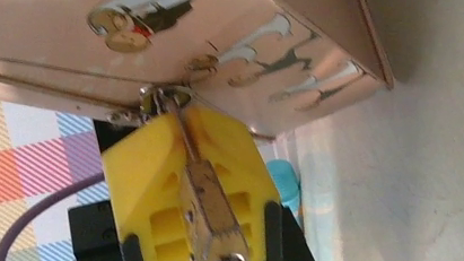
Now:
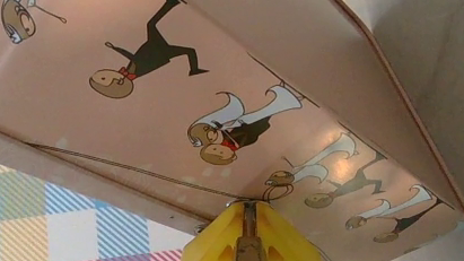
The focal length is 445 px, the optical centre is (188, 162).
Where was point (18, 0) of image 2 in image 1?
out of view
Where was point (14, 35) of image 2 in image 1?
out of view
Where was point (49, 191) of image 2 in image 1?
out of view
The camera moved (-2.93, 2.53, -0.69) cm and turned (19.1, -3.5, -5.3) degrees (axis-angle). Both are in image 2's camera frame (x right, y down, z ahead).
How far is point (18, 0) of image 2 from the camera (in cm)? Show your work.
Match in image 1: out of view, so can't triangulate
Depth by eye ≈ 9.6 cm
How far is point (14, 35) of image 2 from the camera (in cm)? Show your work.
Match in image 1: out of view, so can't triangulate
Depth by eye ≈ 10.0 cm
